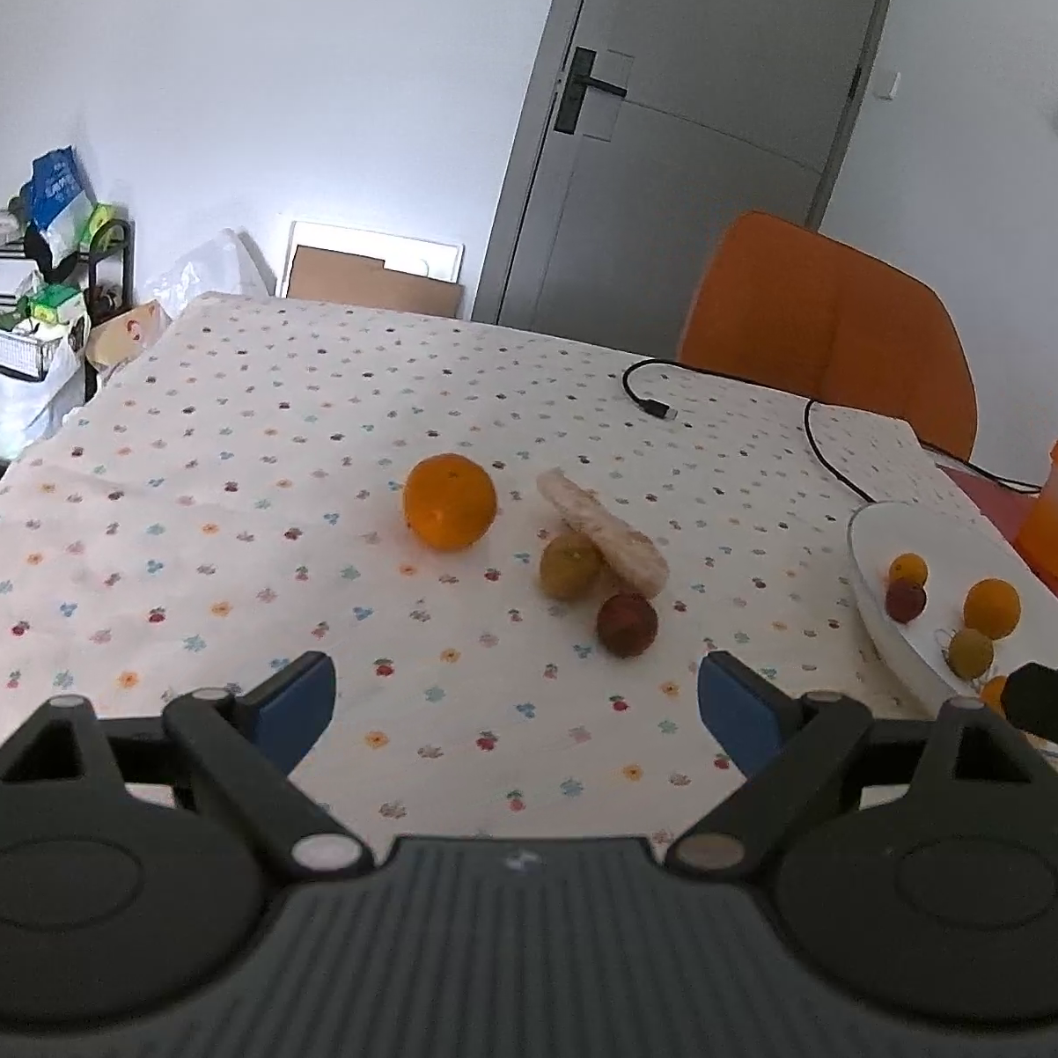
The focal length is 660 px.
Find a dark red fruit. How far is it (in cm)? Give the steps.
Location: (626, 624)
Endpoints: (603, 647), (649, 602)
Size in pixels = sqrt((649 - 603)^2 + (647 - 602)^2) = 64 px
Real size: about 2.6 cm
Depth = focal length * real size / size in pixels = 660 * 2.6 / 64 = 26.8 cm
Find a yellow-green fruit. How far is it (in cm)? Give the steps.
Location: (569, 567)
Endpoints: (553, 599), (585, 536)
Size in pixels = sqrt((585 - 553)^2 + (599 - 536)^2) = 71 px
Real size: about 3.0 cm
Depth = focal length * real size / size in pixels = 660 * 3.0 / 71 = 27.9 cm
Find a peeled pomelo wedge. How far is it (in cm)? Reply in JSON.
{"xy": [604, 532], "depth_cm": 28.2}
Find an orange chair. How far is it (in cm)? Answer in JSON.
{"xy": [835, 322], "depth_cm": 78.9}
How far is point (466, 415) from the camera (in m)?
0.404
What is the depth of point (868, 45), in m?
1.311
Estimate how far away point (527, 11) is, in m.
1.294
